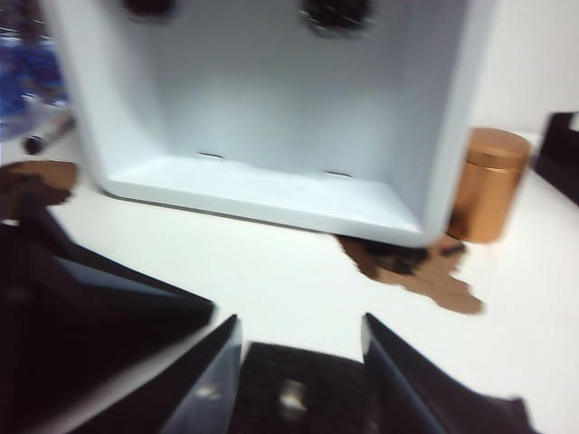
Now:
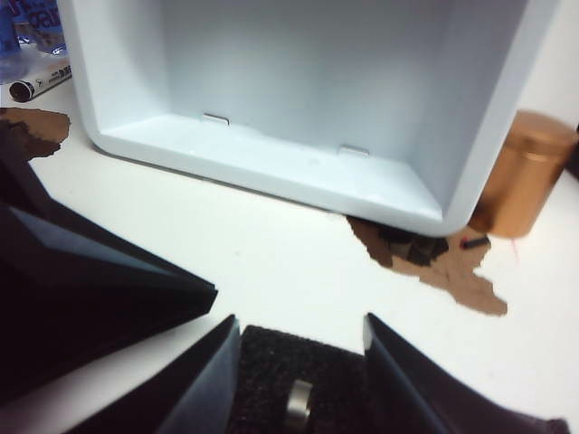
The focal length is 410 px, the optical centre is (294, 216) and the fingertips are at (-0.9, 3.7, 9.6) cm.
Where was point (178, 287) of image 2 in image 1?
[185, 306]
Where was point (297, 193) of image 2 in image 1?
[289, 219]
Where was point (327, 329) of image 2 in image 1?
[323, 339]
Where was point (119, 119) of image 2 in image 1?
[124, 165]
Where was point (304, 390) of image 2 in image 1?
[297, 389]
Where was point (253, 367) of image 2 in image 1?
[256, 376]
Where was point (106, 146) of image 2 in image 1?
[114, 190]
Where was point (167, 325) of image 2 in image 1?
[177, 337]
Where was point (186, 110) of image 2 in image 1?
[183, 152]
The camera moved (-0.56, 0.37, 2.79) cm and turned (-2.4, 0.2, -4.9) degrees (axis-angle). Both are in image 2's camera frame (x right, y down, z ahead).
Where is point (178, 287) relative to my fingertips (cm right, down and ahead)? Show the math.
In image 1: (185, 306)
Lens distortion: small
Corrected for the turn = (185, 306) rotated by (2.4, -0.2, 4.9) degrees = (178, 279)
Parallax in y = 279 - 287 = -8 px, too small to triangulate
Depth by eye ~ 12.4 cm
Right of the camera = (x - centre x) * depth / focal length = (178 - 294) * 12.4 / 410 = -3.5 cm
Down from the camera = (y - centre y) * depth / focal length = (287 - 216) * 12.4 / 410 = 2.1 cm
Offset = (right, down, depth) - fingertips = (-3.5, 2.1, 12.4) - (-0.9, 3.7, 9.6) = (-2.6, -1.6, 2.8) cm
Between the fingers? no
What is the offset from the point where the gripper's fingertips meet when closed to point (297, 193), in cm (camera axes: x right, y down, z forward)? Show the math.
In image 1: (289, 219)
Lens distortion: small
Corrected for the turn = (289, 219) rotated by (2.4, -0.2, 4.9) degrees = (288, 201)
Parallax in x = 288 - 297 = -9 px, too small to triangulate
Depth by eye ~ 25.6 cm
Right of the camera = (x - centre x) * depth / focal length = (297 - 294) * 25.6 / 410 = 0.2 cm
Down from the camera = (y - centre y) * depth / focal length = (193 - 216) * 25.6 / 410 = -1.4 cm
Offset = (right, down, depth) - fingertips = (0.2, -1.4, 25.6) - (-0.9, 3.7, 9.6) = (1.1, -5.1, 16.0) cm
Between the fingers? no
